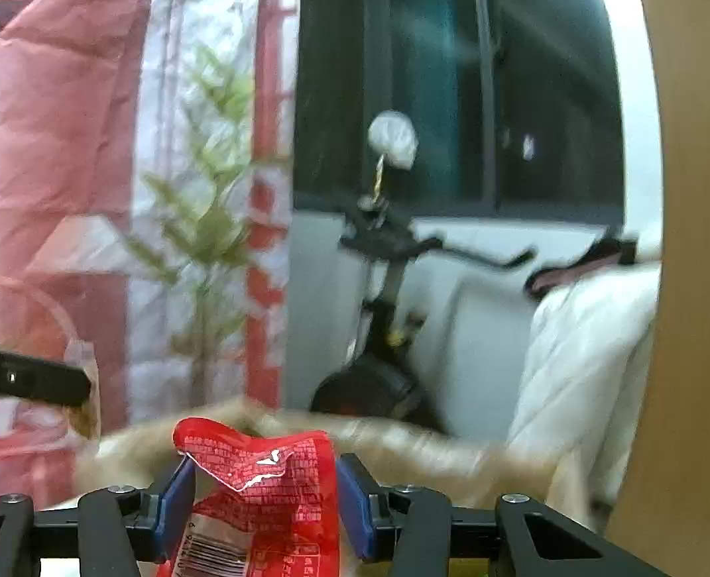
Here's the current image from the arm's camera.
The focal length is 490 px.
Prompt: Which of the point at (527, 180) and the point at (127, 171) is the camera farther from?
Response: point at (527, 180)

Prompt: Which of the point at (575, 405) and the point at (533, 178) is the camera farther from?
Response: point at (533, 178)

Prompt: Which of the point at (525, 269) and the point at (312, 364) is the camera farther from?
Response: point at (312, 364)

Prompt: Compute the depth of the point at (524, 25) in camera coordinates. Measure in centimeters. Just the number.
Response: 146

Prompt: I'm wondering how far the point at (533, 178) is from the point at (524, 25). Measure in centimeters. Just the number.
Response: 55

Prompt: Work out how far the point at (575, 405) is from the point at (127, 171). Measure in centimeters. Just the number.
Response: 95

